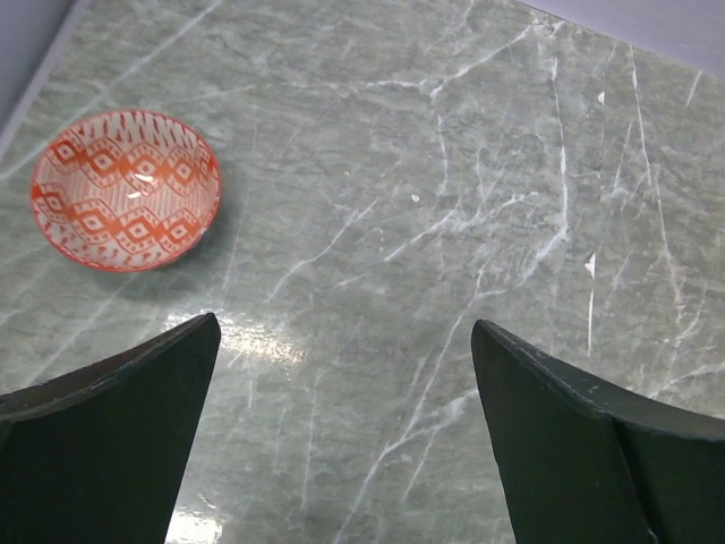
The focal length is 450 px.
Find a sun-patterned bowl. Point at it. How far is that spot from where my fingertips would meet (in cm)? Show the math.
Where the fingertips would meet: pixel (343, 327), depth ≈ 14.9 cm
Sun-patterned bowl: pixel (127, 186), depth ≈ 33.5 cm
Forward = object depth − fingertip depth = 33.5 − 14.9 = 18.6 cm
Right of the fingertips ≈ -17.2 cm
Down from the fingertips ≈ -8.5 cm
Straight-line distance = √(forward² + right² + down²) = √(18.6² + (-17.2)² + (-8.5)²) = 26.7 cm
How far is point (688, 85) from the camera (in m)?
0.502
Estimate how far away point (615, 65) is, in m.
0.490
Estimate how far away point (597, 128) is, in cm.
45.9
